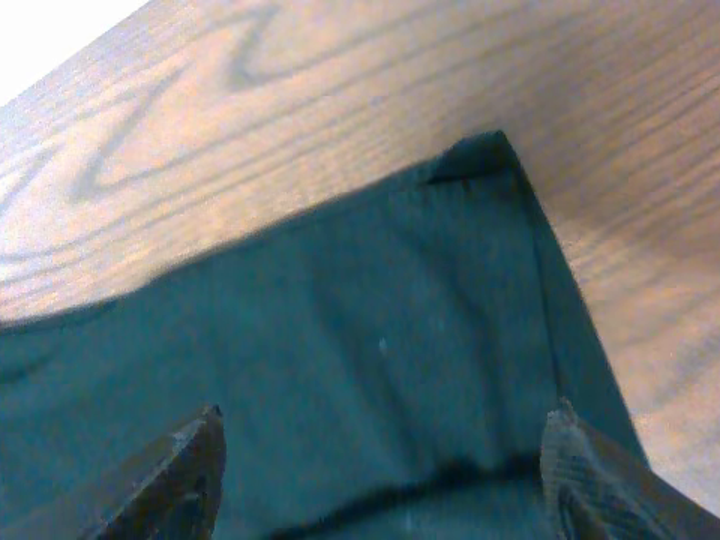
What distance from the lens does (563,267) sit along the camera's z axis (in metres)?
0.204

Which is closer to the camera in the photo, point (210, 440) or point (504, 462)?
point (210, 440)

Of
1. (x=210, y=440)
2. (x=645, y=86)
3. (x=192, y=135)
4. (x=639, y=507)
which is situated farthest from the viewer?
(x=192, y=135)

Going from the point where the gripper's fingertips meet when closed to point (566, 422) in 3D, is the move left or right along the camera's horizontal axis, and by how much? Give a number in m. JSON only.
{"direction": "right", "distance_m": 0.032}

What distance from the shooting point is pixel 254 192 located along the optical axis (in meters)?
0.275

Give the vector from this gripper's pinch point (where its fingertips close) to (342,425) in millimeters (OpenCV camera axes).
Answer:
(-13, 41, 144)

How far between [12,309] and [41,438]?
0.304 feet

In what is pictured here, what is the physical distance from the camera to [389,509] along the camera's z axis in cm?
22.4

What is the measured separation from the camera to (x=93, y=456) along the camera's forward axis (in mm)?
304

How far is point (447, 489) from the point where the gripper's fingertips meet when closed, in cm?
13.9

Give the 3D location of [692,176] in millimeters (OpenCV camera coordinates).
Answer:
(133, -38, 187)

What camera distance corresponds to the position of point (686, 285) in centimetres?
18.5

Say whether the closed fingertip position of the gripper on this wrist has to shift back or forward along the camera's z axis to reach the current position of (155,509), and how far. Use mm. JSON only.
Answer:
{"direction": "back", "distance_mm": 25}

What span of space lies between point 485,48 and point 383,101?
55 millimetres

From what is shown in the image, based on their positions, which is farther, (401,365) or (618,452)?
(401,365)

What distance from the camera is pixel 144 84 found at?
0.319m

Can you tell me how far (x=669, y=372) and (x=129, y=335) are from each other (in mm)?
286

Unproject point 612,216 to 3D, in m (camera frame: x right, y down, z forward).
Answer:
(0.106, -0.022, 0.198)

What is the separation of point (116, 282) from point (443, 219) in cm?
21.1

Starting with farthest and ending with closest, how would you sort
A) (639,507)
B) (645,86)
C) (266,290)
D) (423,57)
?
(266,290) → (423,57) → (645,86) → (639,507)

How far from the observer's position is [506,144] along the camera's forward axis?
21.8 centimetres

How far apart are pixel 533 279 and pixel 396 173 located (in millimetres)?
84

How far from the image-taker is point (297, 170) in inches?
10.40

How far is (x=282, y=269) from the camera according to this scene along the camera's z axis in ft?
0.857

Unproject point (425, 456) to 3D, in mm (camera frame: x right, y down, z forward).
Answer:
(30, 85, 220)

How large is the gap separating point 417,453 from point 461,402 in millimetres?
32
